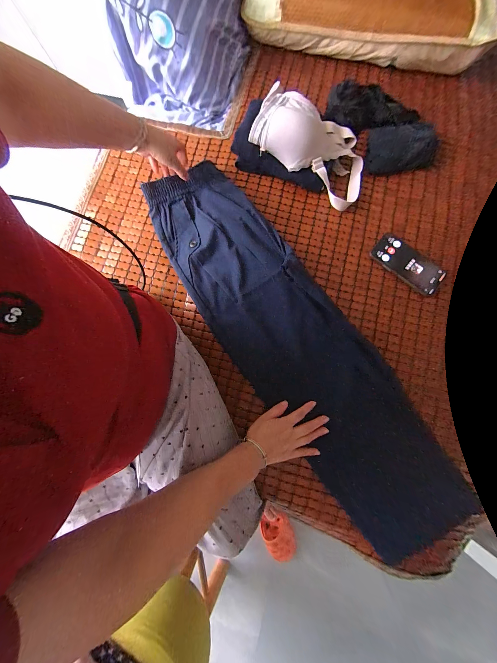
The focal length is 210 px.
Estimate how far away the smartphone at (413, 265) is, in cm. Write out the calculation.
Opposite edges: (376, 243), (438, 287)
Physical size across the view ≈ 17.4 cm
Size in the image = √((438 - 376)² + (287 - 243)²) = 76 px
Depth = focal length · physical size / size in the image = 210 · 17.4 / 76 = 48.1 cm
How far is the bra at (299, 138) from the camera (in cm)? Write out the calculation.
Opposite edges: (260, 106), (361, 184)
Physical size across the view ≈ 29.0 cm
Size in the image = √((361 - 260)² + (184 - 106)²) = 128 px
Depth = focal length · physical size / size in the image = 210 · 29.0 / 128 = 47.6 cm
